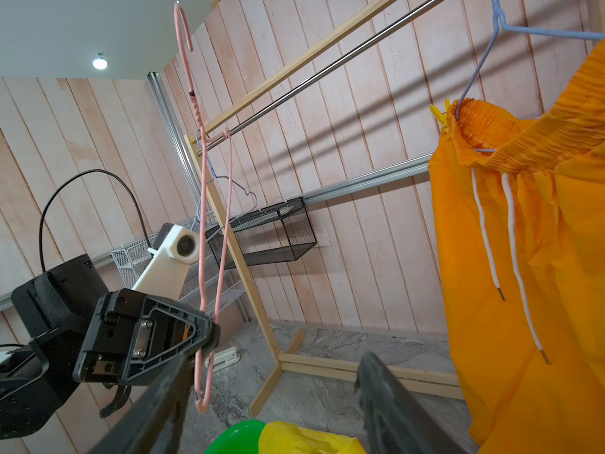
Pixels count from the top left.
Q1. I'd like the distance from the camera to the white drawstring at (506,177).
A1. 280mm.

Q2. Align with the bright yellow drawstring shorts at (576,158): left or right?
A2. Right.

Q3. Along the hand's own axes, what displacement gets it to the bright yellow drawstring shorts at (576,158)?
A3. Right: 242mm / up: 41mm / forward: 145mm.

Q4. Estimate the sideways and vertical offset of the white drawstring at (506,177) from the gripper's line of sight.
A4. Right: 253mm / up: 6mm.

